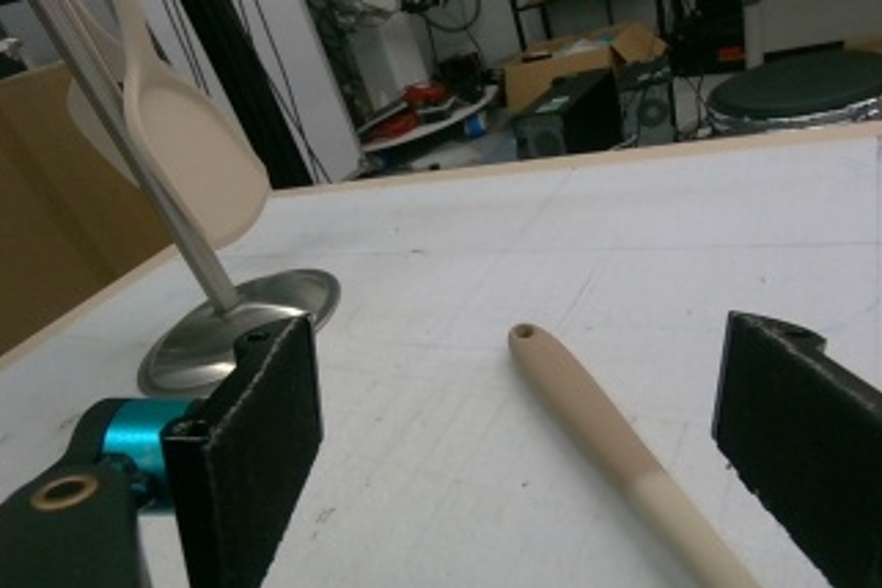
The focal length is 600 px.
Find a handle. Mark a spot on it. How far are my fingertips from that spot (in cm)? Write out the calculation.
Where the fingertips would meet: pixel (503, 363), depth ~ 11.2 cm
Handle: pixel (644, 465), depth ~ 19.4 cm
Ahead = object depth - fingertip depth = 19.4 - 11.2 = 8.2 cm
Right of the fingertips ~ 5.2 cm
Down from the fingertips ~ 3.8 cm
Distance = sqrt(ahead**2 + right**2 + down**2) = sqrt(8.2**2 + 5.2**2 + 3.8**2) = 10.4 cm
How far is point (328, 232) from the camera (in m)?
0.521
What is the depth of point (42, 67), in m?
1.769
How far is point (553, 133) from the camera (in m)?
1.746
